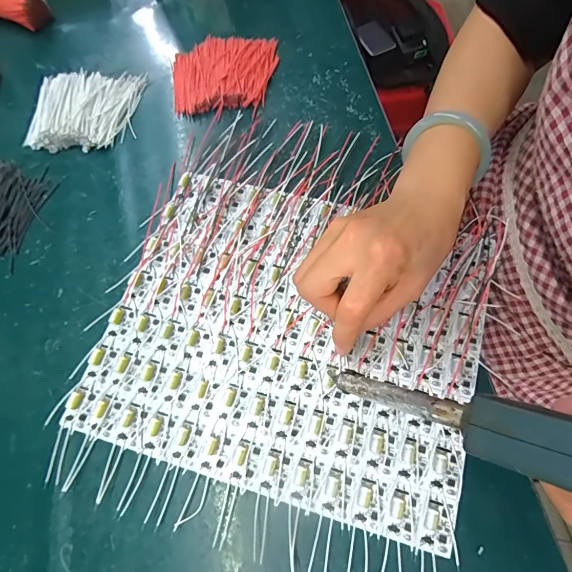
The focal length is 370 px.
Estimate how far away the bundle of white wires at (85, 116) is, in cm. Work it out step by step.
Endpoints: (24, 145), (146, 77)
True size ≈ 14.4 cm
Size in pixels = √((146 - 24)² + (145 - 77)²) = 140 px
Depth = focal length × true size / size in pixels = 370 × 14.4 / 140 = 38.1 cm
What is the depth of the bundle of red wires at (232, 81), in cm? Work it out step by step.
Endpoints: (172, 64), (277, 64)
True size ≈ 11.0 cm
Size in pixels = 277 - 172 = 105 px
Depth = focal length × true size / size in pixels = 370 × 11.0 / 105 = 38.8 cm
